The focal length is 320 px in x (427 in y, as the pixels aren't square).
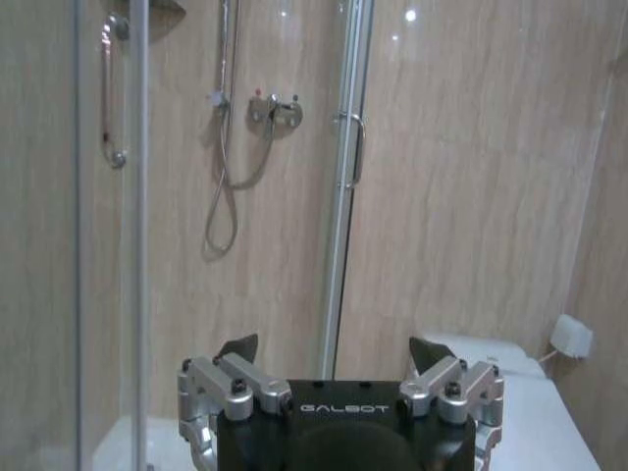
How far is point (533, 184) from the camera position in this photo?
56.12 inches

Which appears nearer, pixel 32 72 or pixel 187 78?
pixel 32 72

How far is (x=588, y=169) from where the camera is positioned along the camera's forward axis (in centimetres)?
143.1

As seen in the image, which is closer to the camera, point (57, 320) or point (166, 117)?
point (57, 320)

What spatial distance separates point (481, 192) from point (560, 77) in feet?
1.595

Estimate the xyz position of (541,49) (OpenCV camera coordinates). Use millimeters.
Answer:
(927, -586, 1351)

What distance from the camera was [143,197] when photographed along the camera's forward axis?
1.730 feet

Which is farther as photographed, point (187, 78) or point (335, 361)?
point (187, 78)

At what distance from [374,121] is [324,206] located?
340 mm

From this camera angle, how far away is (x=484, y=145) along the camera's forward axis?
138.9 centimetres

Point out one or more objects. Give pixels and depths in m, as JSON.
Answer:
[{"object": "shower door", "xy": [348, 187], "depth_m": 0.931}, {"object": "shower hose", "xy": [224, 167], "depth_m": 1.302}]

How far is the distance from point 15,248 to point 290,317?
2.979ft

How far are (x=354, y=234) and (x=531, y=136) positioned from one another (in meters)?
0.836

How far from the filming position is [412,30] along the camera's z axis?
130.3cm

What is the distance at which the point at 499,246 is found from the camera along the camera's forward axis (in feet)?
4.745

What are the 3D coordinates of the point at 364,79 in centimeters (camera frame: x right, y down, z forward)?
(12.5, -33.3, 91.6)

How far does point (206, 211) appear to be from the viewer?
1.324 metres

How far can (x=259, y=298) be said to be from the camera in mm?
1381
